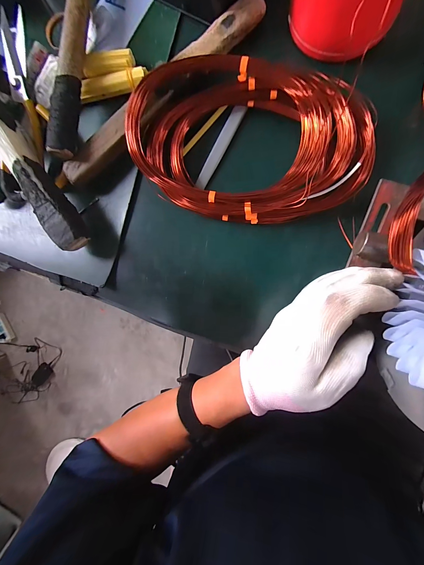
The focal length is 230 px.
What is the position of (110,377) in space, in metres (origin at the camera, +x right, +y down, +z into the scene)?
(-0.539, 0.504, 1.217)

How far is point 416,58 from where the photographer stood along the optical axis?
0.237 meters

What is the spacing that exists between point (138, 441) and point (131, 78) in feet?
1.365

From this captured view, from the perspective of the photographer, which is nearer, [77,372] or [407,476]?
[407,476]

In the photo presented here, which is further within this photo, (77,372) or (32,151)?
(77,372)

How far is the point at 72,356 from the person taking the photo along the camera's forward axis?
1.268m

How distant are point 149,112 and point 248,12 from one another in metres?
0.144

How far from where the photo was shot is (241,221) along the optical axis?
26.4 cm

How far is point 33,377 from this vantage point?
1282mm

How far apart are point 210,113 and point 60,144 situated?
0.557ft

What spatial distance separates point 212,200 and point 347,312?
17.1 cm

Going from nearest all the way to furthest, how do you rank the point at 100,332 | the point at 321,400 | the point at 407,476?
the point at 321,400
the point at 407,476
the point at 100,332

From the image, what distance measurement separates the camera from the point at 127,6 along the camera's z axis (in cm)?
27.3

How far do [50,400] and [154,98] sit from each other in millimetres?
1594

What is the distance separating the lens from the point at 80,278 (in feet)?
1.000

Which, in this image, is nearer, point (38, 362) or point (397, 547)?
point (397, 547)

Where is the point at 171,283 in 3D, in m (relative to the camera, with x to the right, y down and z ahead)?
(-0.051, 0.001, 0.286)

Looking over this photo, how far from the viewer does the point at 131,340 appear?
117.9cm

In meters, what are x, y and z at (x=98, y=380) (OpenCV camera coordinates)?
(-0.607, 0.525, 1.231)

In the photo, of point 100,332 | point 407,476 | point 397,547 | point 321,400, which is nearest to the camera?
point 321,400

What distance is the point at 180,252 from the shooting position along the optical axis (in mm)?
282

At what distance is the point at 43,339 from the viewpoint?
4.107ft

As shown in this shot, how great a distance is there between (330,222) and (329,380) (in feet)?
0.537
